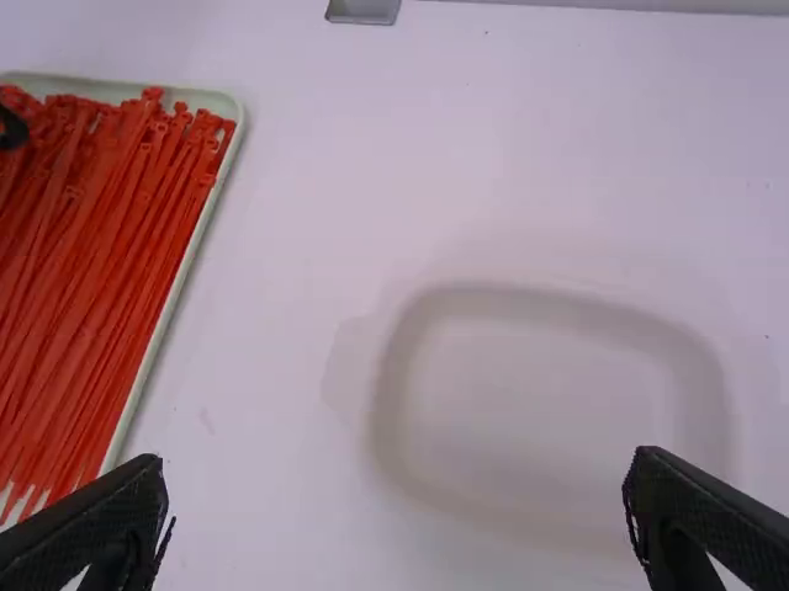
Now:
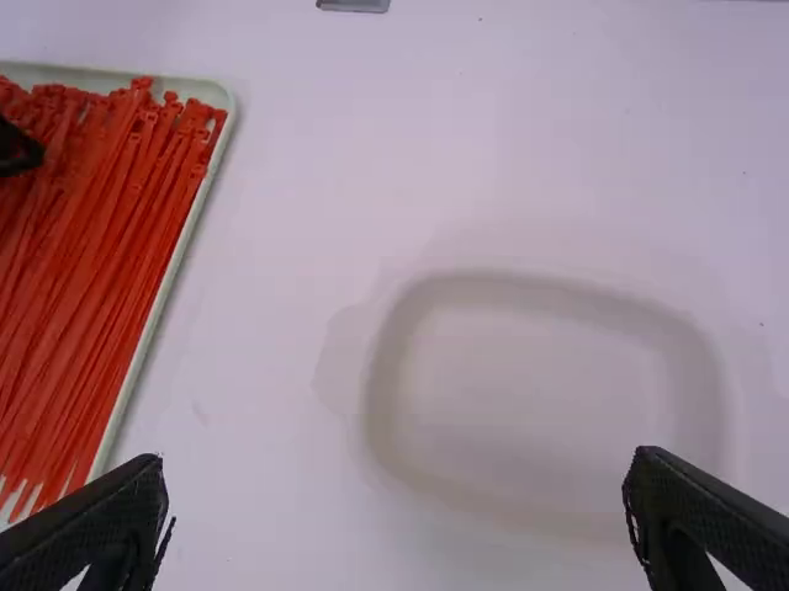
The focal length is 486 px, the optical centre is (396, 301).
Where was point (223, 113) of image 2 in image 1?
[232, 124]
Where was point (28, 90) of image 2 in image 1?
[41, 100]
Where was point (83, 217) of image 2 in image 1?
[93, 224]
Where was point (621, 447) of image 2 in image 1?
[625, 456]
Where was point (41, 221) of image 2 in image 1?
[52, 227]
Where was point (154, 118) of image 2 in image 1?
[164, 128]
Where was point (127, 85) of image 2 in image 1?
[138, 96]
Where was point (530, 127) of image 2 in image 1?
[535, 139]
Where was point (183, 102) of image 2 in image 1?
[192, 113]
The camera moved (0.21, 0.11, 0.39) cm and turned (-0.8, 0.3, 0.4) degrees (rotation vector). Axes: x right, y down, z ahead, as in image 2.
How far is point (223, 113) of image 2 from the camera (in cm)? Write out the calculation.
Match in image 1: (232, 124)
Lens distortion: small
Without the rotation = (232, 124) rotated by (0.8, -0.3, -0.4) degrees = (227, 117)
Parallax in x = 227 − 223 = 4 px, too small to triangulate
Estimated depth ≈ 37.8 cm
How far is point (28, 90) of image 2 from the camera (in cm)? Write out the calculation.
Match in image 1: (41, 100)
Lens distortion: small
Without the rotation = (41, 100) rotated by (0.8, -0.3, -0.4) degrees = (34, 94)
Parallax in x = 34 − 28 = 6 px, too small to triangulate
Estimated depth ≈ 41.5 cm
